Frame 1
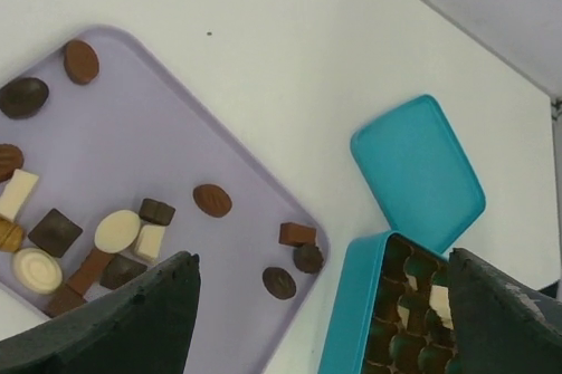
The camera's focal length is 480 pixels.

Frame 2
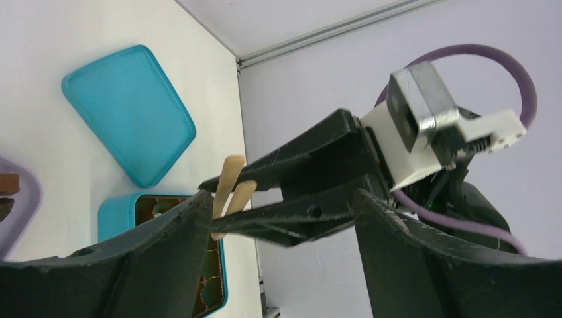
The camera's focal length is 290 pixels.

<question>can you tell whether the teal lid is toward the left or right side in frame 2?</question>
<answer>left</answer>
